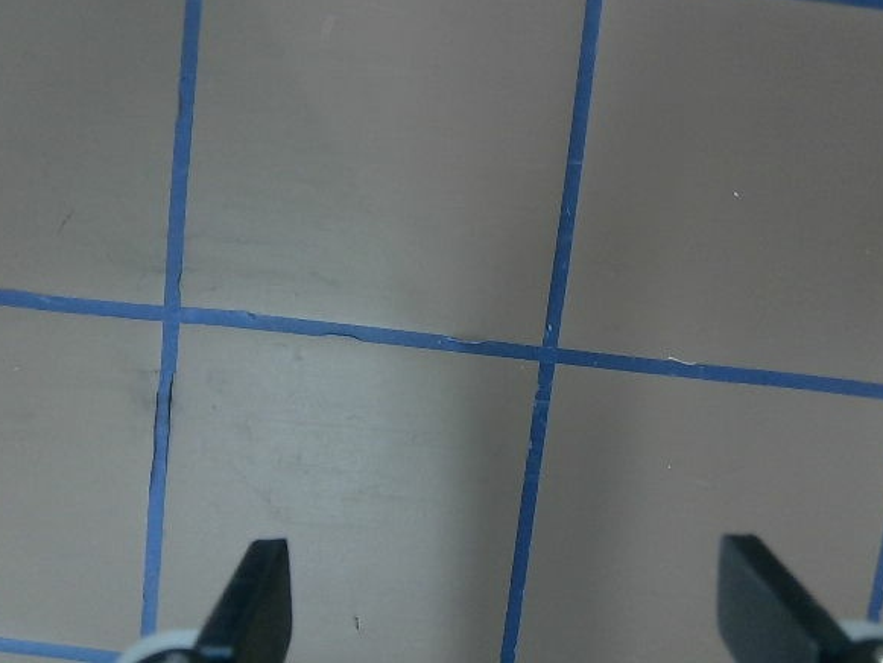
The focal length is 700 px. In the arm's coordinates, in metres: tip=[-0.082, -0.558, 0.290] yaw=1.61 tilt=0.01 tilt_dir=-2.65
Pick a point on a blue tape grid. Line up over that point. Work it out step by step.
Blue tape grid: at (172, 314)
Spot straight below the gripper: (466, 346)
Offset right in the picture ≈ -0.186 m
Offset up in the picture ≈ 0.022 m
Picture right, in the arm's axes = (cos(yaw), sin(yaw)) = (cos(1.61), sin(1.61)) = (-0.039, 0.999)
Picture up, in the arm's axes = (-sin(yaw), cos(yaw)) = (-0.999, -0.039)
Move = offset right · picture right + offset up · picture up = -0.186 · (-0.039, 0.999) + 0.022 · (-0.999, -0.039) = (-0.015, -0.187) m
Goal = tip + move = (-0.082, -0.558) + (-0.015, -0.187) = (-0.097, -0.745) m
Distance to move = √((-0.015)² + (-0.187)²) = 0.188 m
Already lined up (within 0.02 m)? 0.188 ≥ 0.02, so no
